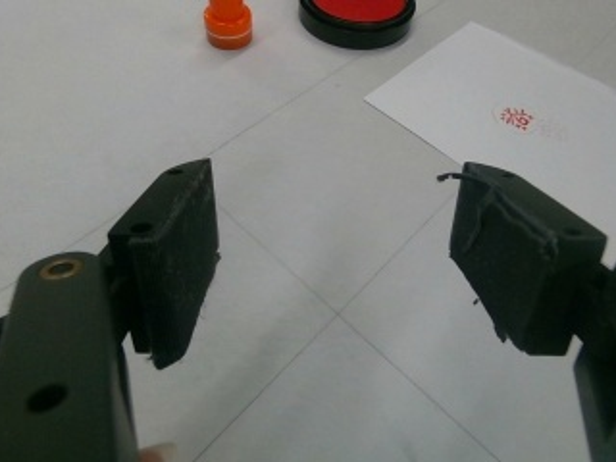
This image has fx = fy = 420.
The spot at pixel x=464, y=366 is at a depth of 6 in.
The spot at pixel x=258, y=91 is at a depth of 8 in.
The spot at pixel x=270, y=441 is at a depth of 5 in.
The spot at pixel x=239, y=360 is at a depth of 6 in.
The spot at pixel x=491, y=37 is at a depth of 10 in.
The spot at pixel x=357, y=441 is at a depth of 5 in.
